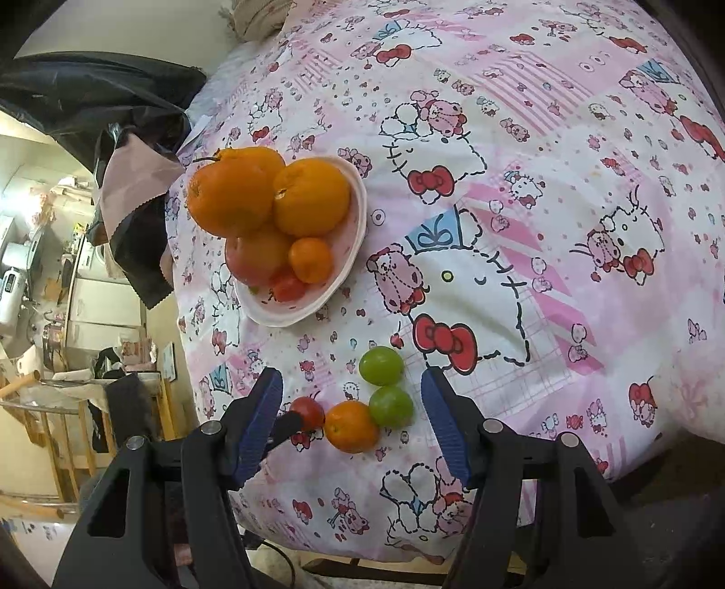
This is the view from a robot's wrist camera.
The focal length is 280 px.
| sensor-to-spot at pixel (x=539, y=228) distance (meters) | 0.163 |
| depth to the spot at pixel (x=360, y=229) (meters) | 0.234 |
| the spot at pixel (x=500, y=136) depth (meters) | 0.183 |
